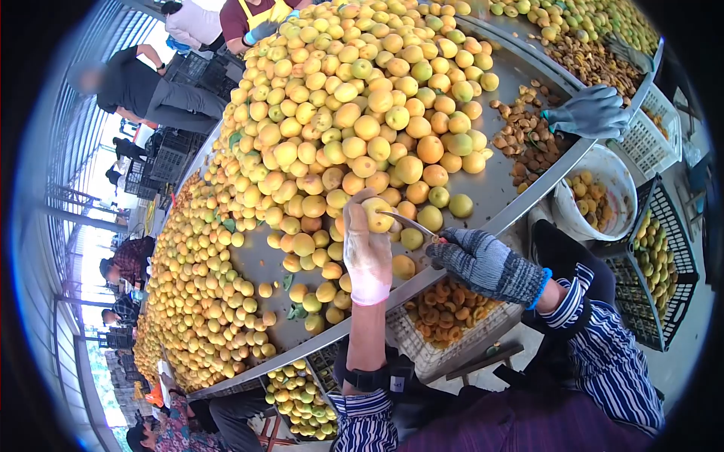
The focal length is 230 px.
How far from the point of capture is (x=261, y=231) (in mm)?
638

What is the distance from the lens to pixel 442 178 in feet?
1.280

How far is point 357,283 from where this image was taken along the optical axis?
0.280m

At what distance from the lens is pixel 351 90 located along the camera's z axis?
0.389 m

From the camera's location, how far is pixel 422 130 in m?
0.391

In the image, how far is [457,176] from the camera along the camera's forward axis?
1.402 ft

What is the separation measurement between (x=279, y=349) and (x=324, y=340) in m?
0.219

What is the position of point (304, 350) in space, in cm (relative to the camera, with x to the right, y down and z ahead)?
(-14.0, 25.5, 44.7)

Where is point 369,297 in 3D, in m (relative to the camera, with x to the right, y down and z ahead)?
(0.002, 0.081, 0.284)

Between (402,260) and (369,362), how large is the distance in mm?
183

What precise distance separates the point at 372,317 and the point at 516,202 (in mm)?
285

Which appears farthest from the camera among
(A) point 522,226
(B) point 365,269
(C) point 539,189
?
(A) point 522,226

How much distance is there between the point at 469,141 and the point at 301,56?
1.352 ft

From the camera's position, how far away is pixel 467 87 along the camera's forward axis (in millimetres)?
367

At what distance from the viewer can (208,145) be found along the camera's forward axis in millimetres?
889

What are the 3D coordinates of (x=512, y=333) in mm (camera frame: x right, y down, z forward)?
(496, 345, 633)

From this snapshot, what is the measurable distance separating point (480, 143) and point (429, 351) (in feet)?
2.129

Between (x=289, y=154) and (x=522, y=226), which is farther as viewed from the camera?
(x=522, y=226)

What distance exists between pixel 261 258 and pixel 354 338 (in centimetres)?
44.0

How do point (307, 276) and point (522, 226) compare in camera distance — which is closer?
point (307, 276)

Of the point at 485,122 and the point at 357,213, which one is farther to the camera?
the point at 485,122

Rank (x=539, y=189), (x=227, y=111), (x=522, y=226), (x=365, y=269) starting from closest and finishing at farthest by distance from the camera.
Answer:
1. (x=365, y=269)
2. (x=539, y=189)
3. (x=227, y=111)
4. (x=522, y=226)

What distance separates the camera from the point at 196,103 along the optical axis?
1130 mm
